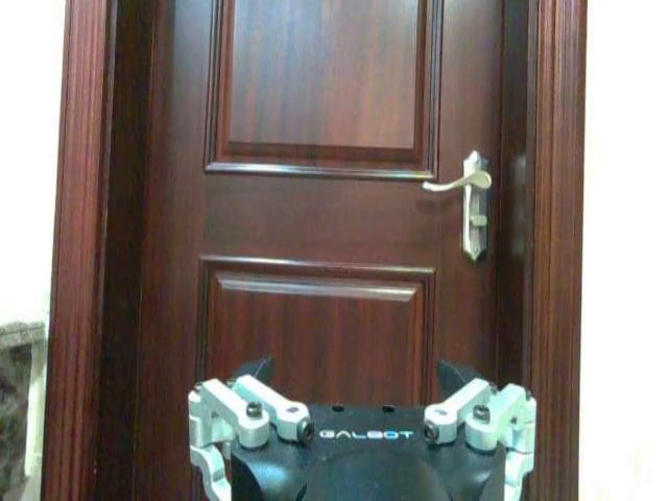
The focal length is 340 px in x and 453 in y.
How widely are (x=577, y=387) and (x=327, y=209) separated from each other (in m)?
0.44

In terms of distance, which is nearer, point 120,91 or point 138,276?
point 120,91

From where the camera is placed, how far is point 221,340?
641 mm

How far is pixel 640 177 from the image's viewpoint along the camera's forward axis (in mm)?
507

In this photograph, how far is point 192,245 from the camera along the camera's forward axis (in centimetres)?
64.6

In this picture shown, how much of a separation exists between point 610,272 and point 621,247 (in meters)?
0.03

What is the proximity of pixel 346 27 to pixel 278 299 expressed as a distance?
405 millimetres

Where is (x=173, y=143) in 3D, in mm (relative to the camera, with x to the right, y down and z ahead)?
(-316, -161, 651)

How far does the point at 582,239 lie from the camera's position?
1.676 ft

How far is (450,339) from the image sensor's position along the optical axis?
24.07 inches

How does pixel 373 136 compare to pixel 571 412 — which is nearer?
pixel 571 412

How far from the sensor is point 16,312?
1.828ft

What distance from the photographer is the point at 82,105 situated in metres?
0.55

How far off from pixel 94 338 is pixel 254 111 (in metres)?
0.40

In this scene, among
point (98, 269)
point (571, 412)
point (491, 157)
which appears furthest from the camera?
point (491, 157)

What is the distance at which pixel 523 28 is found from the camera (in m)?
0.55

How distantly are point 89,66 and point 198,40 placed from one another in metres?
0.19

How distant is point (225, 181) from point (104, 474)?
43.1 centimetres

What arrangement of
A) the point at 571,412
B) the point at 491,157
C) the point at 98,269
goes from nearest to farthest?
1. the point at 571,412
2. the point at 98,269
3. the point at 491,157

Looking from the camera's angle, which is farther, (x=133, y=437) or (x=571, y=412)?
(x=133, y=437)

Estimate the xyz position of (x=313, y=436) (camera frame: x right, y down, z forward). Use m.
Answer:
(-0.009, 0.051, 0.128)

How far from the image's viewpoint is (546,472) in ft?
1.60

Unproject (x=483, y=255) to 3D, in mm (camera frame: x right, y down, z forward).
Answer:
(261, 0, 608)
